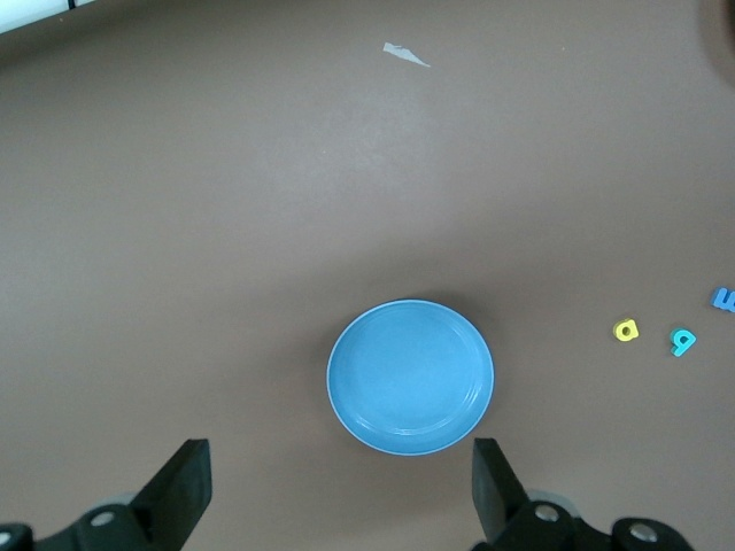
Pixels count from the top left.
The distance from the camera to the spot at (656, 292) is five hundred twenty-eight millimetres.
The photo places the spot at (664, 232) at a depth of five hundred fifteen millimetres.
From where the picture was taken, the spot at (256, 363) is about five hundred forty-eight millimetres away.
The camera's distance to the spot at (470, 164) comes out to five hundred three millimetres.
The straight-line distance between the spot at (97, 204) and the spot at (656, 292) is six hundred sixty-eight millimetres.
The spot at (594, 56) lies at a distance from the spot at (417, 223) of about two hundred sixty-three millimetres.
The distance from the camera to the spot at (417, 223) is five hundred sixteen millimetres.
